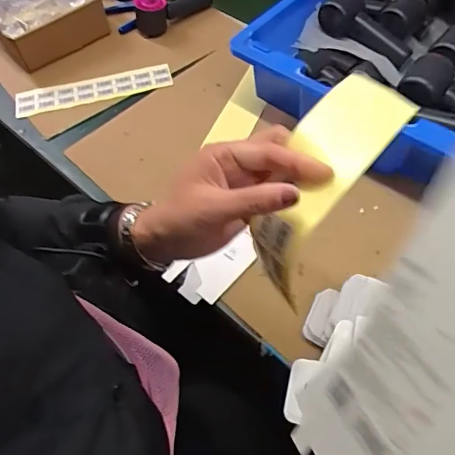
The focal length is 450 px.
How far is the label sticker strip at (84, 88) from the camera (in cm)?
76.7
